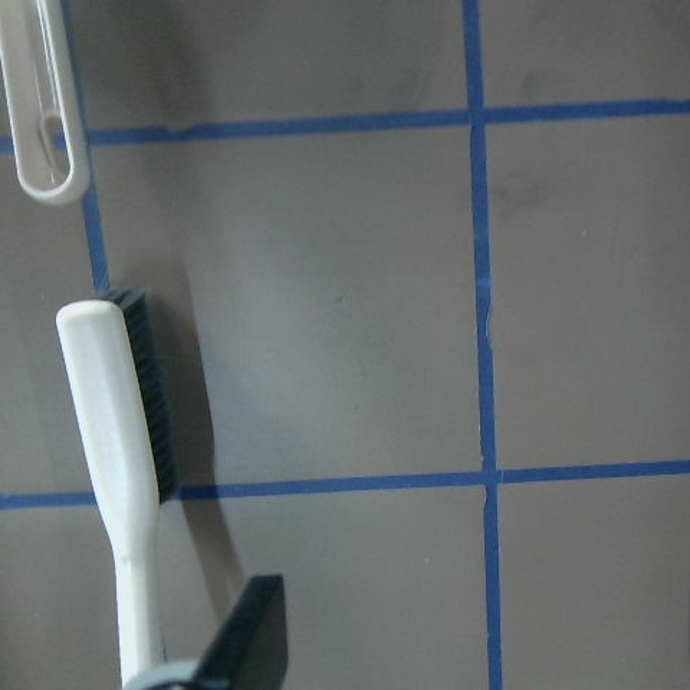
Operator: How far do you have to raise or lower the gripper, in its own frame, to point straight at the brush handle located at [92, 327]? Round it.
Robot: Up 5 centimeters.
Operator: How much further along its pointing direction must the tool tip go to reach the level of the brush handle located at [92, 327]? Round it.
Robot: 22 centimeters.
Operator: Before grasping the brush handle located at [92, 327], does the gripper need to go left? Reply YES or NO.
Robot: YES.
